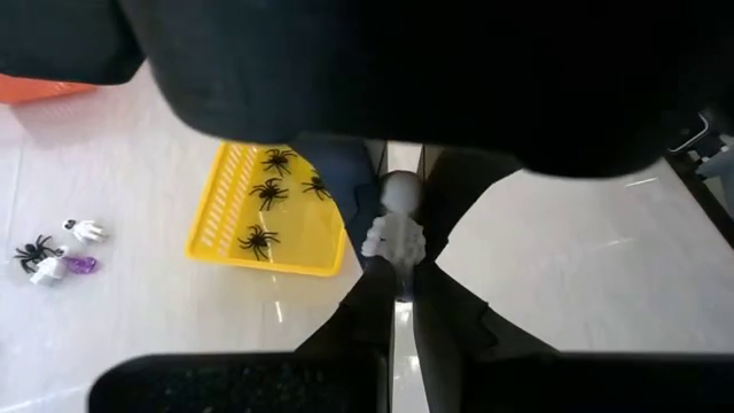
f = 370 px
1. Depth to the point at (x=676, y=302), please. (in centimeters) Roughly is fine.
About 31 centimeters
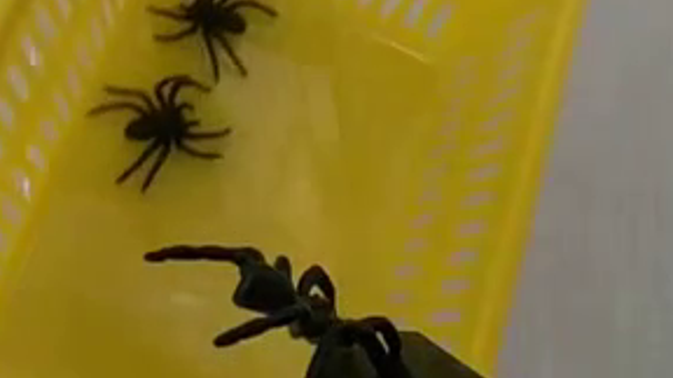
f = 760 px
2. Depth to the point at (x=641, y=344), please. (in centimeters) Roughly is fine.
About 22 centimeters
